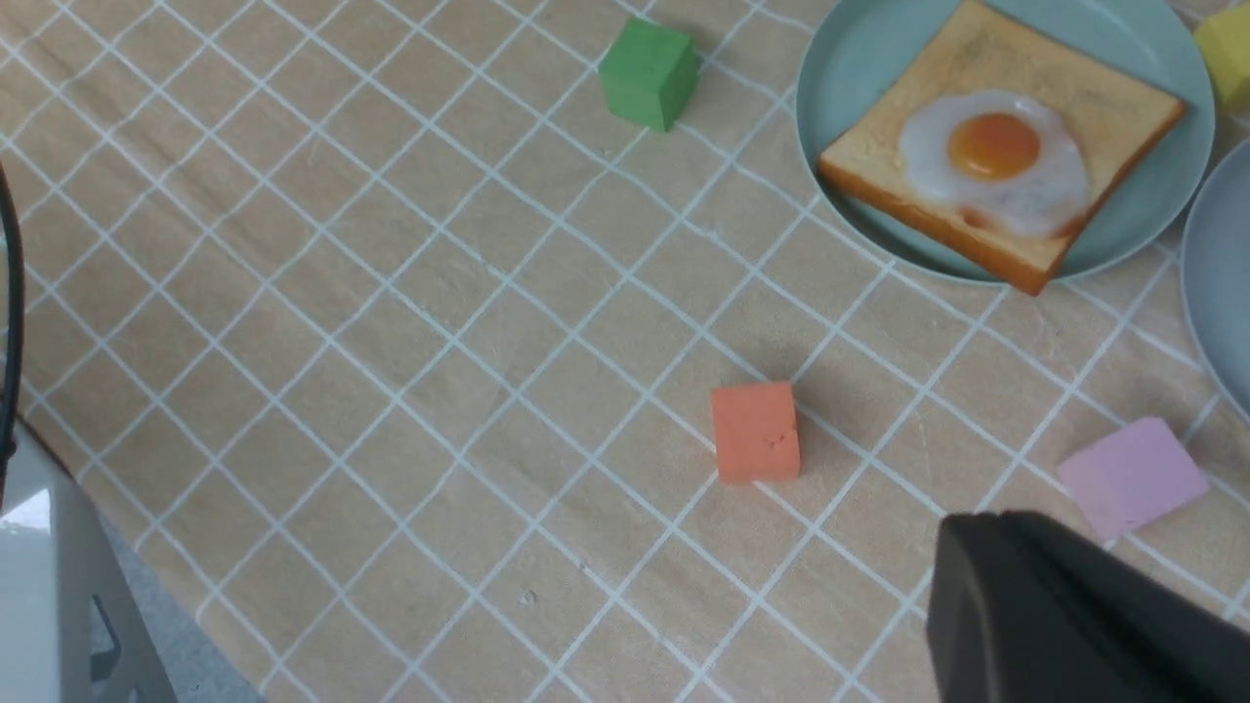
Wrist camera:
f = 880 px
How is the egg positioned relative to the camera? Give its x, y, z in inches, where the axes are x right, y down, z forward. 6.0, -3.9, 15.7
